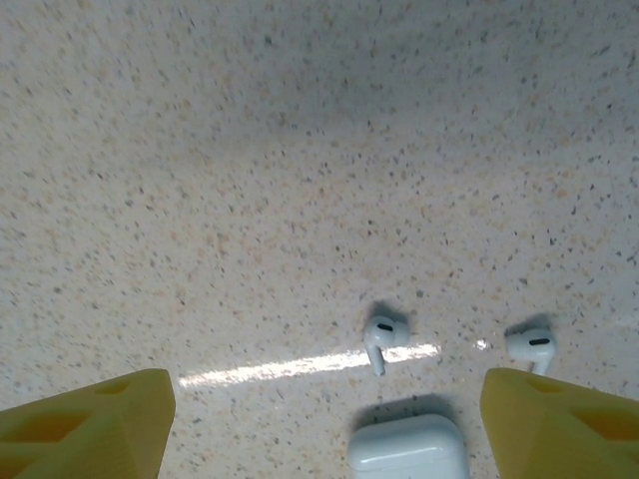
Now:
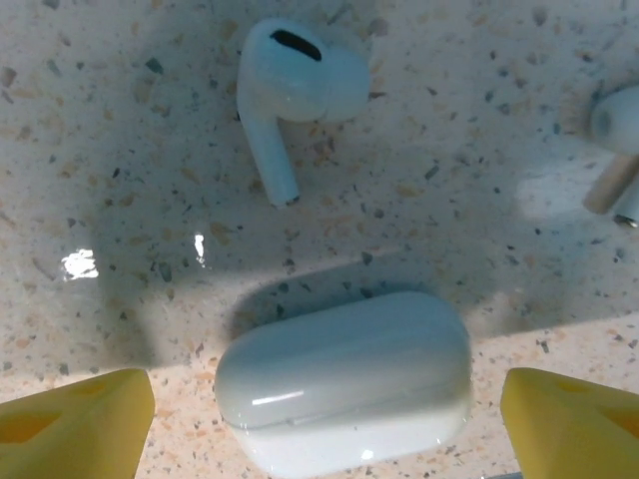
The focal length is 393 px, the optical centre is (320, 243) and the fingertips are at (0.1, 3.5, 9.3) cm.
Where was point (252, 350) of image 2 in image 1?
[361, 438]
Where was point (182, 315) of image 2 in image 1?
[332, 418]
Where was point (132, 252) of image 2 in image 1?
[315, 389]
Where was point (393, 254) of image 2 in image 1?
[426, 395]
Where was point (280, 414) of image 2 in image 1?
[374, 466]
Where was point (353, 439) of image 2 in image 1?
out of view
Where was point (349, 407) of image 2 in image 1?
[405, 466]
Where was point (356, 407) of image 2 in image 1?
[409, 466]
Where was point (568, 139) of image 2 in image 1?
[498, 350]
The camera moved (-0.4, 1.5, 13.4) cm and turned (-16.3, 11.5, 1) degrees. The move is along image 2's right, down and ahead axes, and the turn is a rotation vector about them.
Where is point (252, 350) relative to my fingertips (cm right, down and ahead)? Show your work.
In image 1: (361, 438)
Lens distortion: small
Without the rotation = (361, 438) rotated by (16.3, -11.5, -1) degrees = (283, 313)
Disparity in y = 313 - 350 = -37 px
Pixels from centre = 313 - 243 = 70 px
Depth = (focal length × move down - pixels from centre × move ahead) / disparity = (393 × 1.5 - 70 × 13.4) / (-37) = (589.5 - 938) / (-37) = -348.5 / (-37) = 9.4 cm
Right of the camera = (x - centre x) × depth / focal length = (252 - 320) × 9.4 / 393 = -1.6 cm
Down from the camera = (y - centre y) × depth / focal length = (350 - 243) × 9.4 / 393 = 2.6 cm
Offset = (right, down, depth) - fingertips = (-1.6, 2.6, 9.4) - (0.1, 3.5, 9.3) = (-1.7, -0.9, 0.1) cm
If I closed now, would that point be between the fingertips? yes
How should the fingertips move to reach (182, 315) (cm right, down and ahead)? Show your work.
In image 1: (332, 418)
Lens distortion: small
Without the rotation = (332, 418) rotated by (16.3, -11.5, -1) degrees = (256, 298)
Disparity in x = 256 - 182 = 74 px
Pixels from centre = 256 - 320 = -64 px
Depth = (focal length × move right - pixels from centre × move ahead) / disparity = (393 × (-0.4) - (-64) × 13.4) / 74 = (-157.2 - (-857.6)) / 74 = 700.4 / 74 = 9.5 cm
Right of the camera = (x - centre x) × depth / focal length = (182 - 320) × 9.5 / 393 = -3.3 cm
Down from the camera = (y - centre y) × depth / focal length = (315 - 243) × 9.5 / 393 = 1.7 cm
Offset = (right, down, depth) - fingertips = (-3.3, 1.7, 9.5) - (0.1, 3.5, 9.3) = (-3.4, -1.8, 0.2) cm
If I closed now, would that point be between the fingertips? maybe
